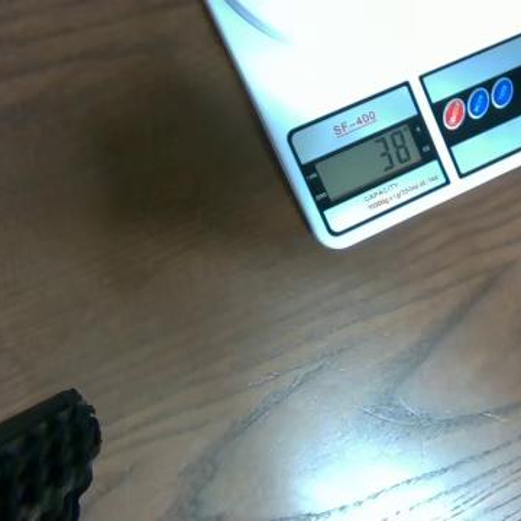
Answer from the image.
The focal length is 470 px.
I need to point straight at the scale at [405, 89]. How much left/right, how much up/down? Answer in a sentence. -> Lining the jaws up with the scale requires a translation of 4 cm to the right and 5 cm up.
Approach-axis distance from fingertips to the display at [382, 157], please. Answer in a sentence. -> The axial distance from the jaws to the display at [382, 157] is 16 cm.
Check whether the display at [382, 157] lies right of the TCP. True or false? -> True
